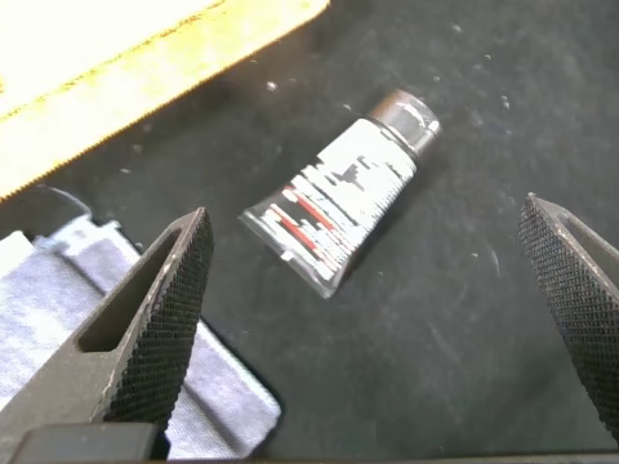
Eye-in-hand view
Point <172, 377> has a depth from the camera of 9.4 cm.
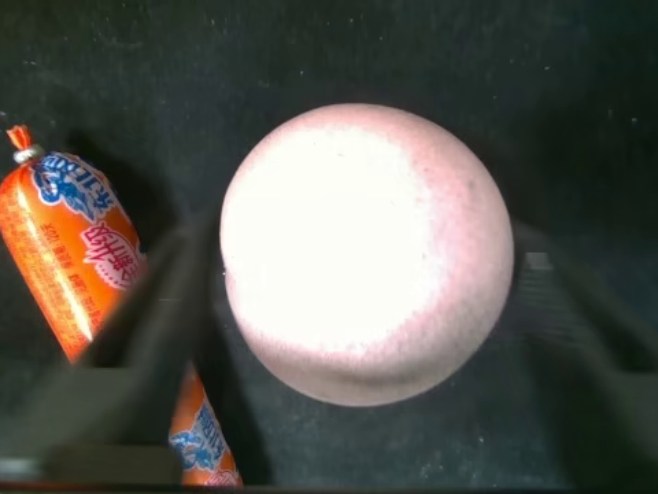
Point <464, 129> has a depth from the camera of 11.1 cm.
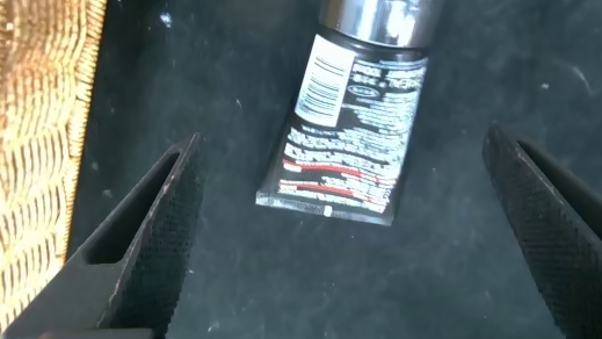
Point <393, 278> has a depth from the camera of 22.4 cm.
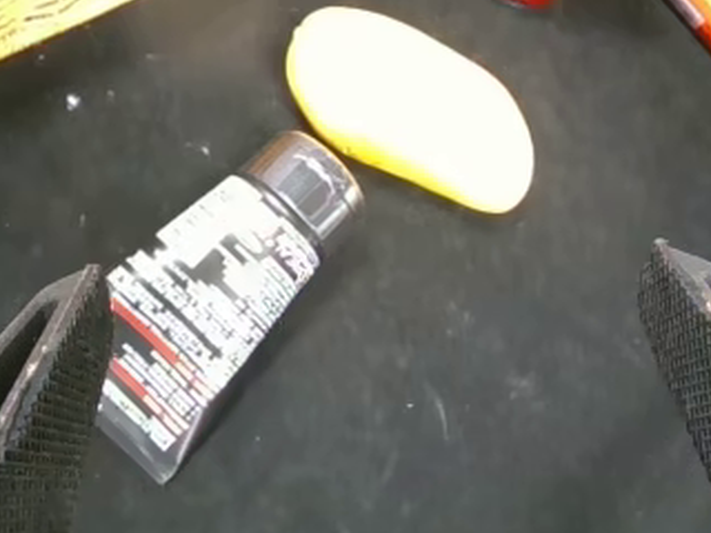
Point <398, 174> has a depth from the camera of 31.5 cm.
